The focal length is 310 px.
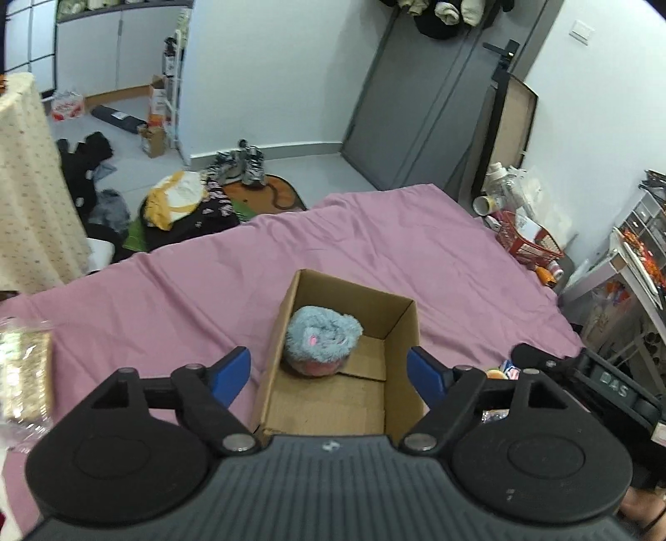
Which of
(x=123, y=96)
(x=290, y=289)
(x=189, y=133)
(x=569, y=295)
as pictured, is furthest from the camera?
(x=123, y=96)

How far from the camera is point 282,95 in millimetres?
1266

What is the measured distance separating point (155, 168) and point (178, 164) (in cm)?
11.8

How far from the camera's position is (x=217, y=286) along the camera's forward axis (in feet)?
1.37

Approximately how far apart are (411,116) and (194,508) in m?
1.58

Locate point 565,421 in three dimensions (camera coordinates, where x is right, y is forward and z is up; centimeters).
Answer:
(5.9, 5.4, -3.6)

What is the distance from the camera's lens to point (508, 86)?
65.8 cm

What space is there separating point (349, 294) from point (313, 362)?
98mm

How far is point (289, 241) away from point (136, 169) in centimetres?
115.1

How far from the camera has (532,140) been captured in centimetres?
91.6

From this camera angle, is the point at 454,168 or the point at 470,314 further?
the point at 454,168

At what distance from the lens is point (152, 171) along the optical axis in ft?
3.91

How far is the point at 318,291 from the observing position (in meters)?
0.38

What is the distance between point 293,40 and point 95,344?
1349 millimetres

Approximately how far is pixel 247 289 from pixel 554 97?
1.22 m

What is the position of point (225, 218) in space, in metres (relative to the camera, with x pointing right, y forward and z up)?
(-0.337, 0.951, 0.193)

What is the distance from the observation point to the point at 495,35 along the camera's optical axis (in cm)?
82.5

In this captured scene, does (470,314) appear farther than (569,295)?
No

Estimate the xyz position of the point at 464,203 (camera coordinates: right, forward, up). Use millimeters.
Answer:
(414, 869, 230)

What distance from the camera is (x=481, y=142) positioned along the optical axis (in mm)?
769

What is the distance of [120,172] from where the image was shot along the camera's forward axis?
44.45 inches

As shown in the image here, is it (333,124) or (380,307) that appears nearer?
(380,307)

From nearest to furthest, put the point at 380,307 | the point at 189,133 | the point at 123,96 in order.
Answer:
the point at 380,307 → the point at 189,133 → the point at 123,96
